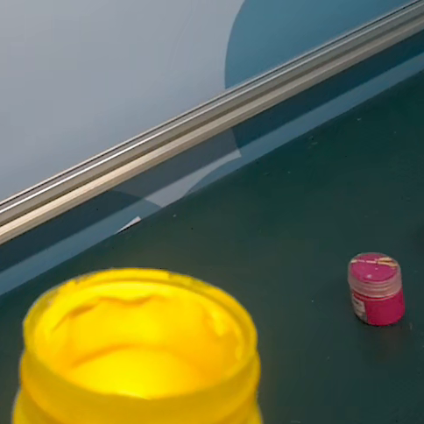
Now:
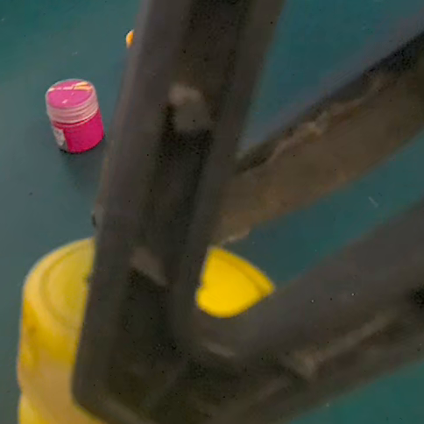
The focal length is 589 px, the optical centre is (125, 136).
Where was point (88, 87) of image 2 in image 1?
[392, 263]
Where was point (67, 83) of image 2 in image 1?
[369, 257]
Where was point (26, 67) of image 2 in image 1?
[313, 224]
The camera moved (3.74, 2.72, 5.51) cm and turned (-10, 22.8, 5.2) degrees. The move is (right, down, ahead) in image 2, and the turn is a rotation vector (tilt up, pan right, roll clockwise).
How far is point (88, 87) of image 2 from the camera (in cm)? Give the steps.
Match in image 1: (392, 263)
Lens distortion: small, but non-square pixels can throw off triangulation
Depth ≈ 37.4 cm
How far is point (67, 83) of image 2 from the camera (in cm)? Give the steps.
Match in image 1: (369, 257)
Lens distortion: small, but non-square pixels can throw off triangulation
Depth ≈ 37.6 cm
